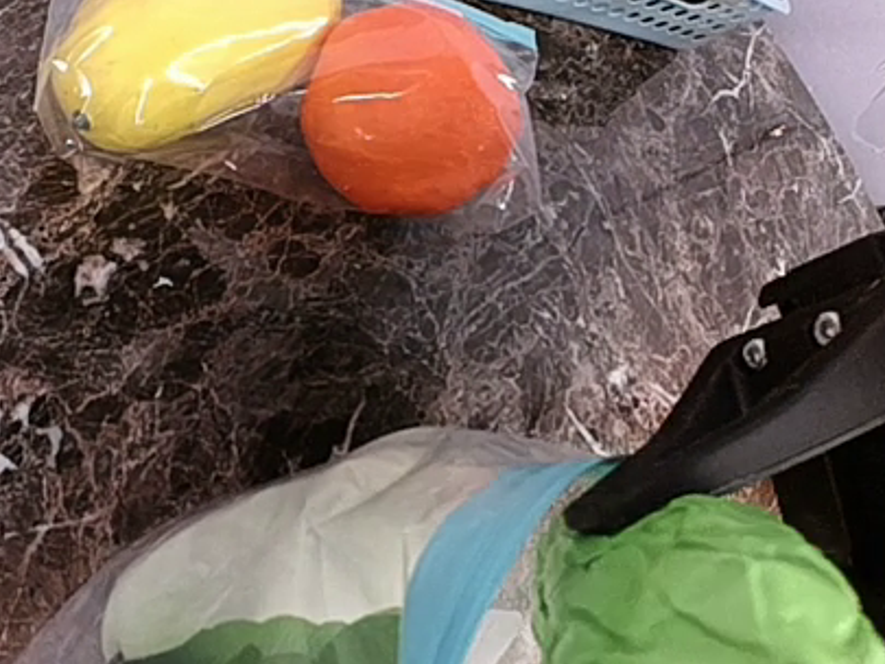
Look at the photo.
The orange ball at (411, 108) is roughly 7.0 centimeters across.
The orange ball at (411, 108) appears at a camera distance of 21.4 centimeters.
